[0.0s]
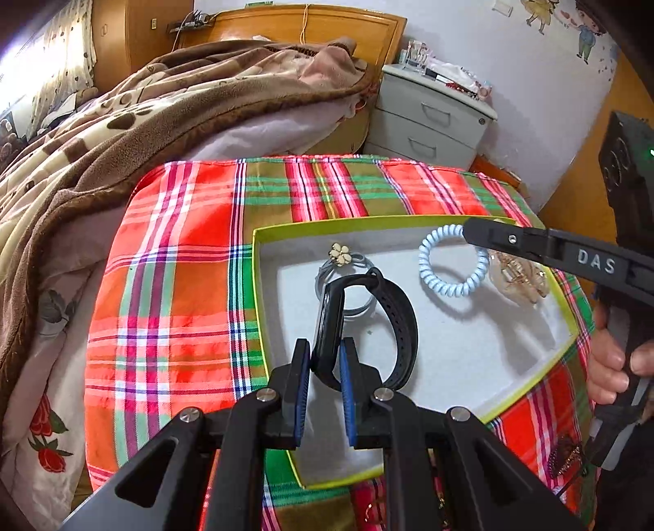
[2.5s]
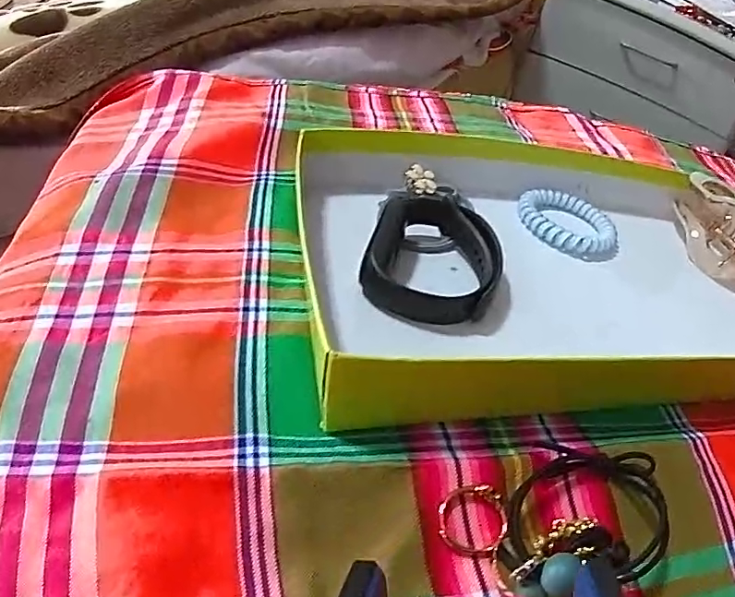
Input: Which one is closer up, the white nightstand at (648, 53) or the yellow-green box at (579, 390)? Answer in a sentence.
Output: The white nightstand at (648, 53) and the yellow-green box at (579, 390) differ in depth, and the closer of them is the yellow-green box.
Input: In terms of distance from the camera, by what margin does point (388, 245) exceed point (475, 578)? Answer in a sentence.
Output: The additional distance from the camera to point (388, 245), beyond point (475, 578), is 0.081 meters.
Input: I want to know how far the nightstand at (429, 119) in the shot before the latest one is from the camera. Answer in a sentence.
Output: By my estimate, the nightstand at (429, 119) in the shot before the latest one is 0.645 meters from the camera.
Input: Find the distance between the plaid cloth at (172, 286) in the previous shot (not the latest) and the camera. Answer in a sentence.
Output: The plaid cloth at (172, 286) in the previous shot (not the latest) is at a depth of 0.154 meters.
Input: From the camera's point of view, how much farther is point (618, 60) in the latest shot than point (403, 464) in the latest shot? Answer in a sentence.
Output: How much farther point (618, 60) in the latest shot is than point (403, 464) in the latest shot from the camera: 0.675 meters.
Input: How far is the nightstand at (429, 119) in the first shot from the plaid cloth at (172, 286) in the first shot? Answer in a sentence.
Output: The straight-line distance between the nightstand at (429, 119) in the first shot and the plaid cloth at (172, 286) in the first shot is 0.857 meters.
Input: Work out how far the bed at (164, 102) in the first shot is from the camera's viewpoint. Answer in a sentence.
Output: The distance between the camera and the bed at (164, 102) in the first shot comes out to 0.428 meters.
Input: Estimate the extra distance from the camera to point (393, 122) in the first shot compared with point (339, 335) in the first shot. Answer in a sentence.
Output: The depth offset of point (393, 122) in the first shot relative to point (339, 335) in the first shot is 0.591 meters.
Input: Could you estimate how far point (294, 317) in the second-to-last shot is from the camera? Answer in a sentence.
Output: Seen from the camera, point (294, 317) in the second-to-last shot lies at a depth of 0.159 meters.
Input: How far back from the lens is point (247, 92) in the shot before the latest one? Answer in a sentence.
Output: Relative to the camera, point (247, 92) in the shot before the latest one sits at a depth of 0.373 meters.
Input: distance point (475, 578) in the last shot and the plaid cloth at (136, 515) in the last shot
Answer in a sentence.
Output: The plaid cloth at (136, 515) in the last shot lies at a distance from point (475, 578) in the last shot of about 0.099 meters.
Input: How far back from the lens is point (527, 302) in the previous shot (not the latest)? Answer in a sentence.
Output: By my estimate, point (527, 302) in the previous shot (not the latest) is 0.191 meters from the camera.
